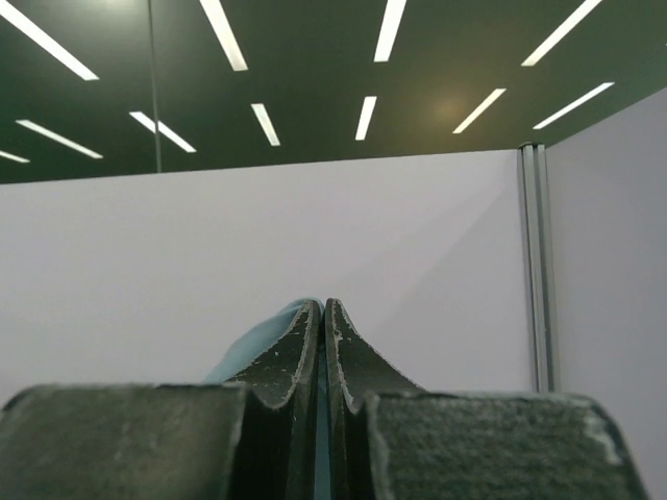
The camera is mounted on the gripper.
<question>Can you measure the spot at pixel (179, 68) to the spot at pixel (386, 142)? Measure in m. Return JSON.</question>
<answer>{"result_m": 2.20}</answer>
<question>The spot at pixel (373, 460) — depth? Measure in m. Return JSON.</question>
<answer>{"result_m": 0.03}</answer>
<question>Measure the straight-line distance from the spot at pixel (60, 135) to the spot at pixel (631, 170). Measure in m. Return JSON.</question>
<answer>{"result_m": 4.18}</answer>
